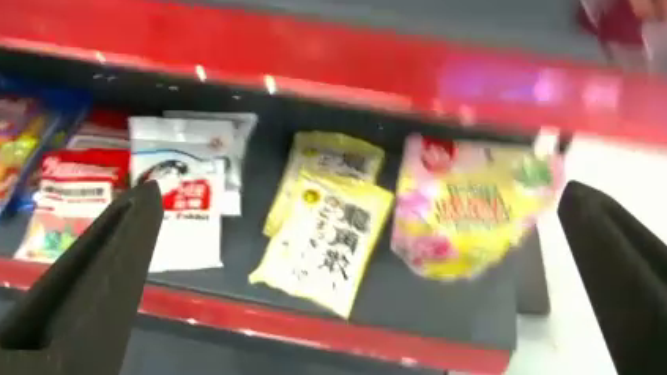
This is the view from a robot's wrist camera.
Input: Out of the surface at x=44, y=237 and the surface at x=491, y=106, which is closer in?
Output: The closer one is the surface at x=491, y=106.
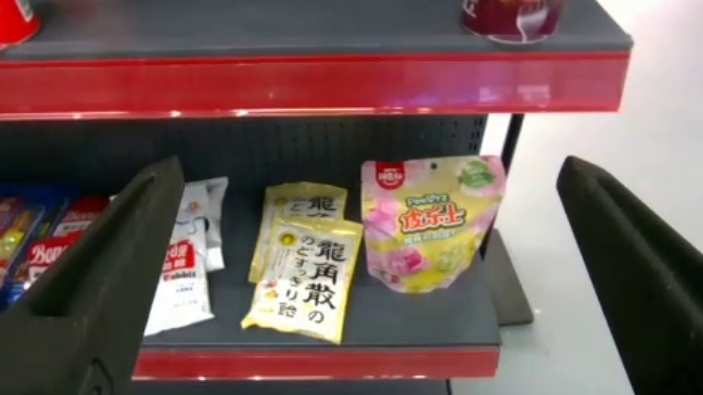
Input: Out of the surface at x=596, y=327 and the surface at x=246, y=38, which is closer in?
Output: The closer one is the surface at x=246, y=38.
